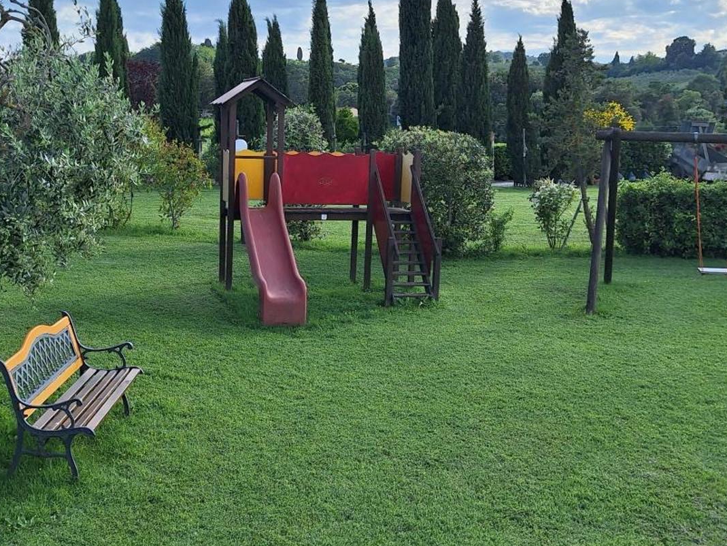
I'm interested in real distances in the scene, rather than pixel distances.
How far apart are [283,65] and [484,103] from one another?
12.4 metres

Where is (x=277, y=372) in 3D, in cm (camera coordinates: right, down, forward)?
(-95, 108, 831)

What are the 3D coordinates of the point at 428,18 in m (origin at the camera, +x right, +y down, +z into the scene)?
(3.58, -14.35, 42.53)

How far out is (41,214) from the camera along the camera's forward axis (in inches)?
215

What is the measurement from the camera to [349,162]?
12.9m

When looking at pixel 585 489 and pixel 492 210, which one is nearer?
pixel 585 489

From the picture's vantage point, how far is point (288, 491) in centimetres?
559

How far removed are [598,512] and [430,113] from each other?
3874 centimetres

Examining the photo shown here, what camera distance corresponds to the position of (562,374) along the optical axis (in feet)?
28.3

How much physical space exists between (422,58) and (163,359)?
36765mm

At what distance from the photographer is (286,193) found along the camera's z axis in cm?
1277

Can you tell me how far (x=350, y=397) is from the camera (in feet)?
25.1

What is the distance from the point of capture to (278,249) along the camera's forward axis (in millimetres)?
11666

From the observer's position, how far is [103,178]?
589 centimetres

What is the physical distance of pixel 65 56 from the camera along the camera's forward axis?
18.9ft

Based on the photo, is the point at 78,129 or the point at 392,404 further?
the point at 392,404

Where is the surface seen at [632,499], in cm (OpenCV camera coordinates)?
(192, 162, 579)

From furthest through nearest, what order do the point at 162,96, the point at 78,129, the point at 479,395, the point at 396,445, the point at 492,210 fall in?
the point at 162,96 → the point at 492,210 → the point at 479,395 → the point at 396,445 → the point at 78,129

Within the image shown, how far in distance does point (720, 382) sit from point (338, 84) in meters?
73.8

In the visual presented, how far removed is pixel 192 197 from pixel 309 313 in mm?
9162

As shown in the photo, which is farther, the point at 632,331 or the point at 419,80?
the point at 419,80

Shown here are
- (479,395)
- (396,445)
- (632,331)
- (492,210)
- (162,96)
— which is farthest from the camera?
(162,96)

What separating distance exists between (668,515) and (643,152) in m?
40.2
